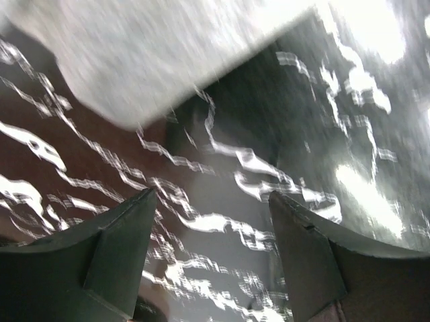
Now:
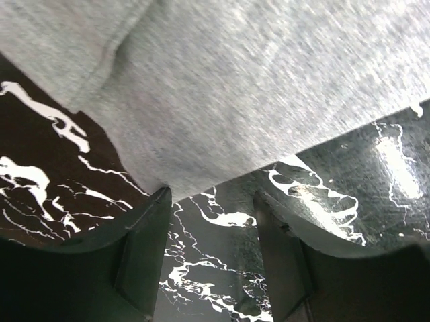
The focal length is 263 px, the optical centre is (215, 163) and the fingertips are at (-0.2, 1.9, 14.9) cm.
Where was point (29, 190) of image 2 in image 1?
[28, 205]
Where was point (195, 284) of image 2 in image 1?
[193, 283]
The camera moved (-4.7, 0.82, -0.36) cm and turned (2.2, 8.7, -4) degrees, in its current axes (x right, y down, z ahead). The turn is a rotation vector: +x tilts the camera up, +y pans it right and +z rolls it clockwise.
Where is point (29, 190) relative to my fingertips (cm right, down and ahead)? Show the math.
In image 1: (28, 205)
Lens distortion: small
Corrected for the turn = (28, 205) rotated by (-2.2, -8.7, 4) degrees = (-45, 205)
Parallax in x = -45 − 29 = -74 px
Pixels from centre = -45 − 215 = -260 px
Depth = (focal length × move right − pixels from centre × move ahead) ÷ parallax = (263 × (-4.7) − (-260) × (-0.36)) ÷ (-74) = (-1236.1 − 93.6) ÷ (-74) = -1329.7 ÷ (-74) = 18.0 cm
Right of the camera ≈ -13.0 cm
Down from the camera ≈ 1.9 cm
From the fingertips = (right, down, depth) − fingertips = (-13.0, 1.9, 18.0) − (-0.2, 1.9, 14.9) = (-12.8, 0.0, 3.1) cm
If I closed now, would that point be between the fingertips? no
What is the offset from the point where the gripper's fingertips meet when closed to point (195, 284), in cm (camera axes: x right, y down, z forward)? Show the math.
In image 1: (193, 283)
Lens distortion: small
Corrected for the turn = (193, 283) rotated by (-2.2, -8.7, 4) degrees = (142, 296)
Parallax in x = 142 − 195 = -53 px
Pixels from centre = 142 − 215 = -73 px
Depth = (focal length × move right − pixels from centre × move ahead) ÷ parallax = (263 × (-4.7) − (-73) × (-0.36)) ÷ (-53) = (-1236.1 − 26.28) ÷ (-53) = -1262.38 ÷ (-53) = 23.8 cm
Right of the camera ≈ -1.9 cm
Down from the camera ≈ 11.1 cm
From the fingertips = (right, down, depth) − fingertips = (-1.9, 11.1, 23.8) − (-0.2, 1.9, 14.9) = (-1.7, 9.2, 8.9) cm
If I closed now, would that point be between the fingertips? no
